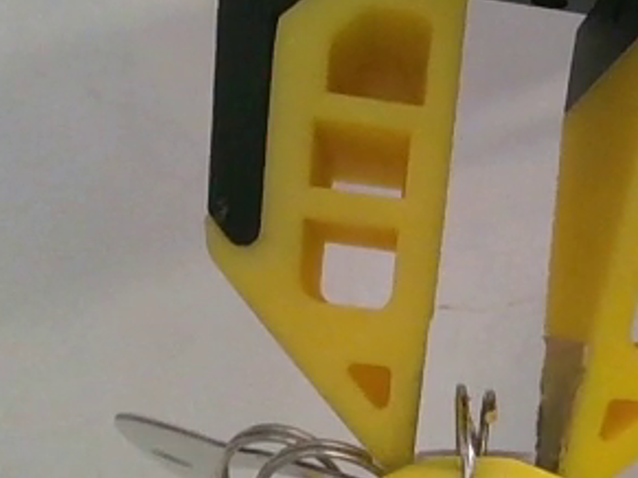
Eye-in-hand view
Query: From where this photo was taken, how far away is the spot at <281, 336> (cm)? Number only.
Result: 10.3
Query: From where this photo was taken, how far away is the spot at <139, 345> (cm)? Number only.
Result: 33.2
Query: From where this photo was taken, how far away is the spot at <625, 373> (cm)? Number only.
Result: 9.9
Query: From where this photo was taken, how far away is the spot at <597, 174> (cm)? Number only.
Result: 11.0
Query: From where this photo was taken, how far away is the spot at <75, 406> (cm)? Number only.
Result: 32.7
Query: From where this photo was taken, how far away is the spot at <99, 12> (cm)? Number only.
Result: 41.7
